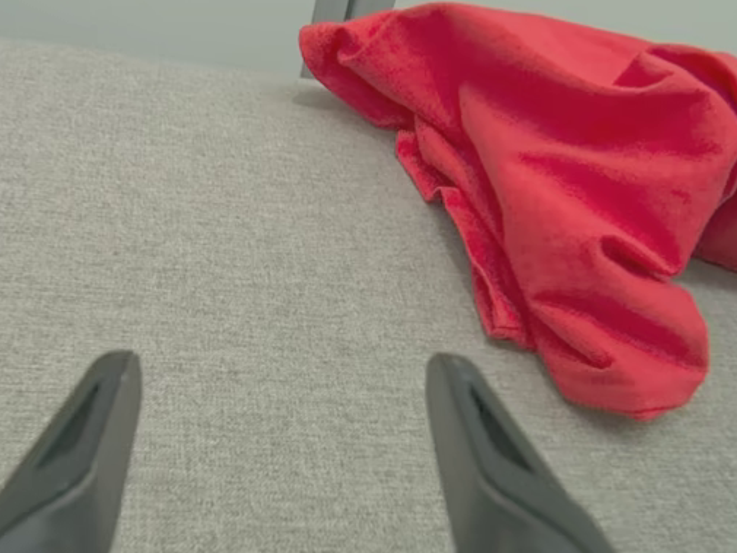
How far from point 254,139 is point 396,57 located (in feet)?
0.24

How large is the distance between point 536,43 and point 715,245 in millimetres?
114

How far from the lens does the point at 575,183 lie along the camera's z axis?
256 millimetres

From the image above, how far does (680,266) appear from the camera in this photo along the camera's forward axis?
24.5 centimetres

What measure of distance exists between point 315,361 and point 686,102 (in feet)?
0.48

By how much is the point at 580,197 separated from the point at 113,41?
21.76 inches

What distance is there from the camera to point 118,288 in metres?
0.22

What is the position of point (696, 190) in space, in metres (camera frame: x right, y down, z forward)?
(0.104, -0.027, 0.244)

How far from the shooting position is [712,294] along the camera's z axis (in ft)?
1.04

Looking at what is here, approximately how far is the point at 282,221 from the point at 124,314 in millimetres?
83

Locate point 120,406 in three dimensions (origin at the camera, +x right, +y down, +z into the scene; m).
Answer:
(-0.032, 0.017, 0.089)

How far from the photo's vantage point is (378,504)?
18.7cm

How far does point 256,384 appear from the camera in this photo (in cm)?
20.6

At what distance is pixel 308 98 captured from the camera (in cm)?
38.9

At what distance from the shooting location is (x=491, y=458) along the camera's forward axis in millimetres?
86

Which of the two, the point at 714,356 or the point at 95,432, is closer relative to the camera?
the point at 95,432

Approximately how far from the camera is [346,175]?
32.0cm

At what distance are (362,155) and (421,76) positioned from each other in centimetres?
4.2

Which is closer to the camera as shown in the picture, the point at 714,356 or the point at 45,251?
the point at 45,251

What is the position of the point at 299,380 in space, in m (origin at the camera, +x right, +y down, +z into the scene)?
(-0.020, 0.031, 0.212)

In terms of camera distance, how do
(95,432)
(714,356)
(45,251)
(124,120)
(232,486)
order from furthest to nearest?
(124,120) → (714,356) → (45,251) → (232,486) → (95,432)

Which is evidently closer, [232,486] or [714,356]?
[232,486]

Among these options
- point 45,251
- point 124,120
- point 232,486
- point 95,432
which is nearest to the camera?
point 95,432
